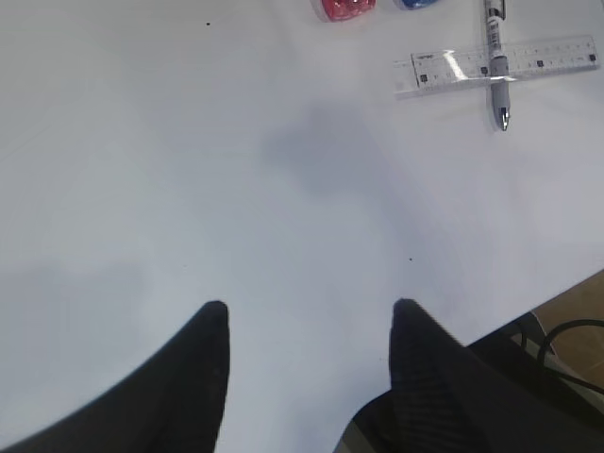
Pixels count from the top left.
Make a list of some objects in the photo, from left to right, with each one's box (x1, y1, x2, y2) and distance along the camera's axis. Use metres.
clear plastic ruler: [394, 36, 600, 98], 0.339 m
gray pen: [485, 0, 511, 131], 0.356 m

